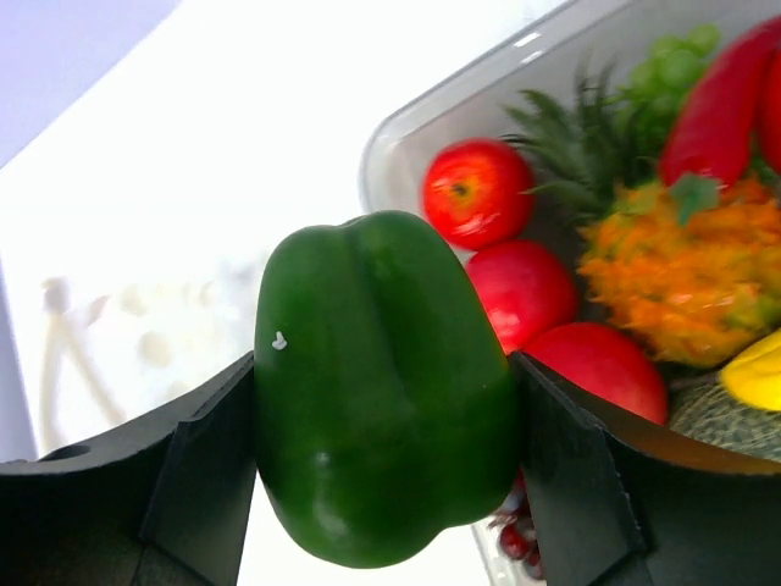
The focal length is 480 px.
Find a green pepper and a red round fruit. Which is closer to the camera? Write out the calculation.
Green pepper: pixel (388, 402), depth: about 10.6 cm
Red round fruit: pixel (478, 202), depth: about 30.3 cm
Comparison: 10.6 < 30.3
Closer to the camera: green pepper
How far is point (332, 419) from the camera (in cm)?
10.4
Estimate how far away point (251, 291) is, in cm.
50.1
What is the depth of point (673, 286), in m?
0.224
